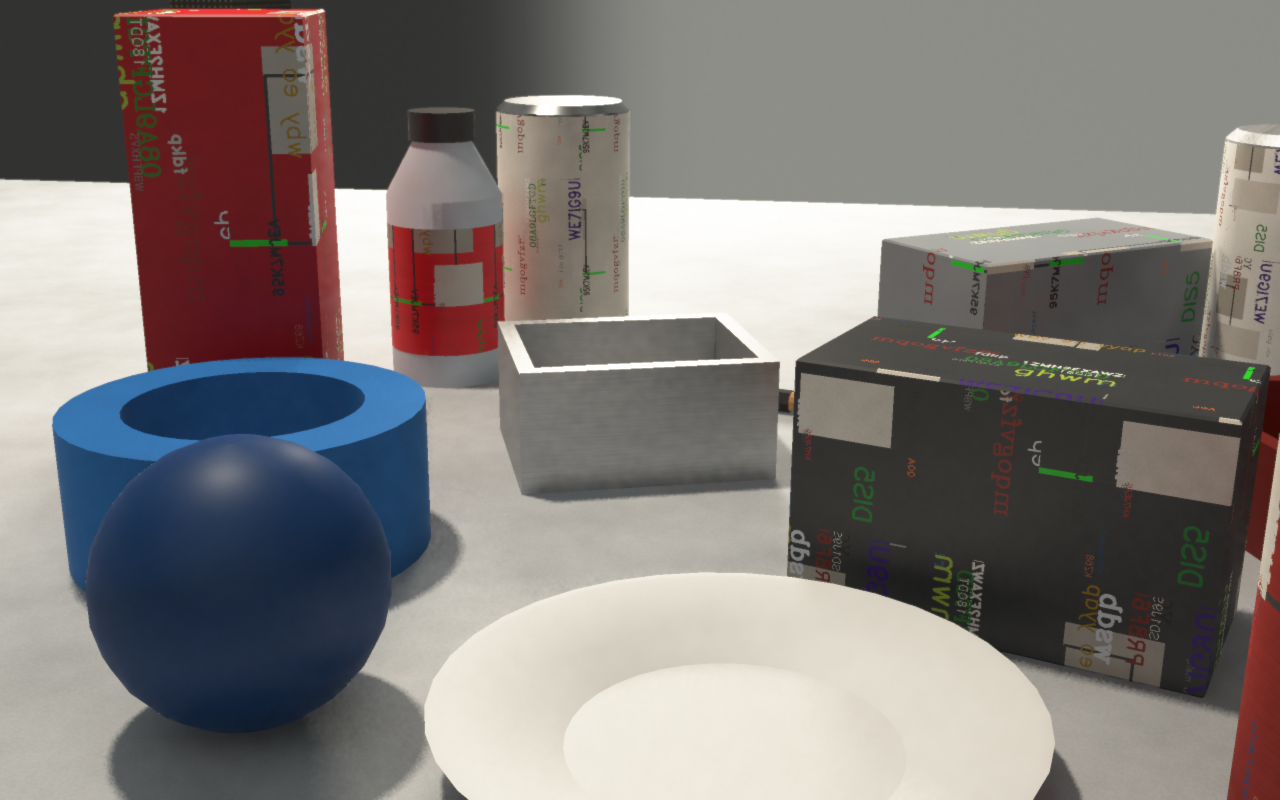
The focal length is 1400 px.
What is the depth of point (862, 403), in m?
0.393
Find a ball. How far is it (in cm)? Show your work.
Pixel: (238, 583)
Endpoints: (170, 719), (305, 448)
Span in the image = √((305 - 170)² + (719 - 448)²) = 303 px
True span ≈ 7.0 cm
Depth = focal length × true span / span in the image = 1400 × 7.0 / 303 = 32.3 cm
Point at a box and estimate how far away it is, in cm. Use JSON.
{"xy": [231, 183], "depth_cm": 50.6}
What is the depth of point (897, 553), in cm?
39.9
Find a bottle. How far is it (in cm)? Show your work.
Pixel: (445, 254)
Endpoints: (440, 107), (450, 387)
Span in the image = √((450 - 440)² + (387 - 107)²) = 280 px
True span ≈ 12.5 cm
Depth = focal length × true span / span in the image = 1400 × 12.5 / 280 = 62.5 cm
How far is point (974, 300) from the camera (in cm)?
54.0
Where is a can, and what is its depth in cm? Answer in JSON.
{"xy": [564, 206], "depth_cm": 67.6}
